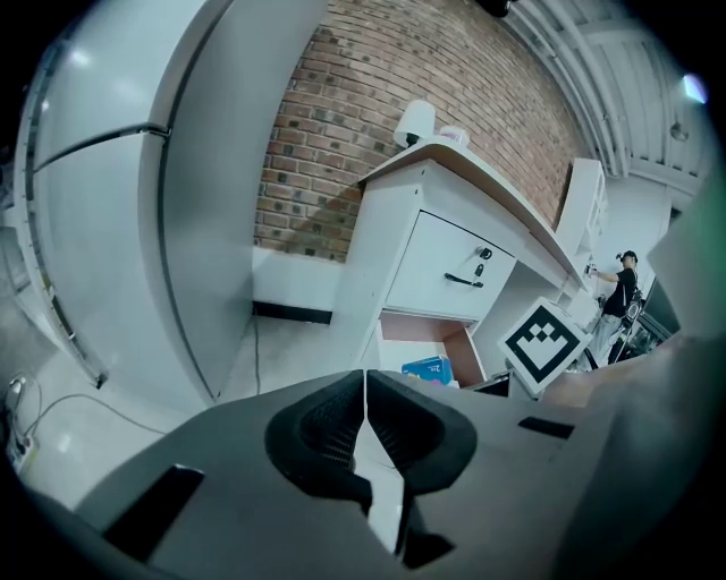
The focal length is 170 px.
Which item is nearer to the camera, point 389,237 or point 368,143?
point 389,237

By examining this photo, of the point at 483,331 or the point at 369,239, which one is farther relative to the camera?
the point at 483,331

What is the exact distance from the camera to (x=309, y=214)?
0.728 meters

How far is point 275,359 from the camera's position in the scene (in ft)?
2.236

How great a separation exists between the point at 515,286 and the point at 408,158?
37.68 inches

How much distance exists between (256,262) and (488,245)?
895mm

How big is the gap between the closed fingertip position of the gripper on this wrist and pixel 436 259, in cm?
25.9

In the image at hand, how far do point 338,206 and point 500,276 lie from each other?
693 millimetres

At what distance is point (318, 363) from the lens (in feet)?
2.440

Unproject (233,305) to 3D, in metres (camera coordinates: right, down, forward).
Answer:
(-0.496, 0.067, 0.548)

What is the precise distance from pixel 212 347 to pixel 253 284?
0.448 m

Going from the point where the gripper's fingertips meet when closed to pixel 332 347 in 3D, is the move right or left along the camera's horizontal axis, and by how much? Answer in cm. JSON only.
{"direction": "left", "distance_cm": 15.5}

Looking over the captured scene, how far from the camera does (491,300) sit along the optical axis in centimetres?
41.1

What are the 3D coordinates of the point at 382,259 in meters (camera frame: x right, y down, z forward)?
(0.036, -0.057, 0.350)

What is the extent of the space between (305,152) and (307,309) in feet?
2.520

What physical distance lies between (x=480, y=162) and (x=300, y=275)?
81.4 cm

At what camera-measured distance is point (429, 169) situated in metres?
0.230

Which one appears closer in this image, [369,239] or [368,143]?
[369,239]

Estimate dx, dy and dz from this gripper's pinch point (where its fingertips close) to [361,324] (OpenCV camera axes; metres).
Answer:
(-0.018, 0.039, 0.311)

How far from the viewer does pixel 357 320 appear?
45.6 centimetres

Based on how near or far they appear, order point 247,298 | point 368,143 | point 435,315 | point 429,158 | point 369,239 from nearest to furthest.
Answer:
point 429,158 < point 435,315 < point 369,239 < point 368,143 < point 247,298

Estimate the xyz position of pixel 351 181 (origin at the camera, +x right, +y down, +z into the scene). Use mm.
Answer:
(-65, -481, 703)

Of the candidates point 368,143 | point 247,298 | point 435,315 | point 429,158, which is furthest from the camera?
point 247,298

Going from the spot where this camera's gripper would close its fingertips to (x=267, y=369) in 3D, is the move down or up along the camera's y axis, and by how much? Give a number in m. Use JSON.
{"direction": "down", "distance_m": 0.297}

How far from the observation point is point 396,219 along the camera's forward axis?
0.316 meters

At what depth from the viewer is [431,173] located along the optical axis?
23.4cm

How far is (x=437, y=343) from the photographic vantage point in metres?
0.542
